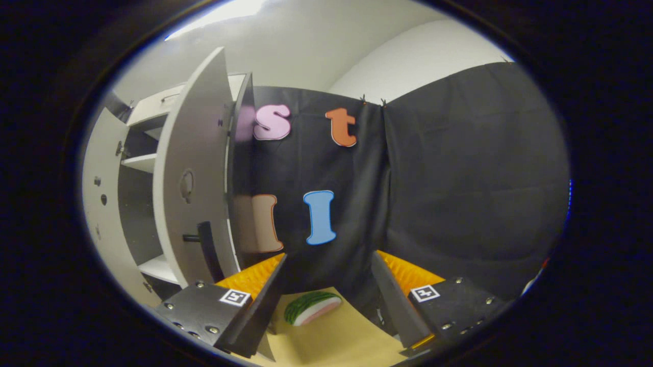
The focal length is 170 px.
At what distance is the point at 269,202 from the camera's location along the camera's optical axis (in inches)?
27.81

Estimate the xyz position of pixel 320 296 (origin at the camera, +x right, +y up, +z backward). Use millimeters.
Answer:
(-30, -544, -565)

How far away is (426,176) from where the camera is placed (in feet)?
2.428

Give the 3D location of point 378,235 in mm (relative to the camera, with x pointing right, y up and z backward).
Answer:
(305, -330, -910)

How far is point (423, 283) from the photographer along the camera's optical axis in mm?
79

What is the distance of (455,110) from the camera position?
0.549 metres

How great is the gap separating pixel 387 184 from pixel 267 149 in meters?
0.710

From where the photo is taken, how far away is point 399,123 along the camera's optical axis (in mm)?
887

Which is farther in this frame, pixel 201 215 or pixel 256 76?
pixel 256 76

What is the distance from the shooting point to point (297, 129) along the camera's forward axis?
780mm

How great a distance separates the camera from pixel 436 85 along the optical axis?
61.9cm

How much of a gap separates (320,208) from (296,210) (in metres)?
0.119

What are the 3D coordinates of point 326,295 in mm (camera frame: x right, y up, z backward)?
(-6, -552, -586)

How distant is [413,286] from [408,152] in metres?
0.909

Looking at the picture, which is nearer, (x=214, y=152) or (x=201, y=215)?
(x=201, y=215)

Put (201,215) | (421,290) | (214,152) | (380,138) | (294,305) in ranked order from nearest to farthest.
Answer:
1. (421,290)
2. (201,215)
3. (214,152)
4. (294,305)
5. (380,138)

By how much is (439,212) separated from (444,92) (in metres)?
0.753

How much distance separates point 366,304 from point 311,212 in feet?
2.918

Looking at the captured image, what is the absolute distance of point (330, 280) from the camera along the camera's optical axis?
802mm

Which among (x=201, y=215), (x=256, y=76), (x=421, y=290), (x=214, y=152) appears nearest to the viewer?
(x=421, y=290)

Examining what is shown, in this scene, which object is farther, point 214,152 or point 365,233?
point 365,233

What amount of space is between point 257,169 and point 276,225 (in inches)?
11.99

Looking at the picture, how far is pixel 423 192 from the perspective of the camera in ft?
2.469
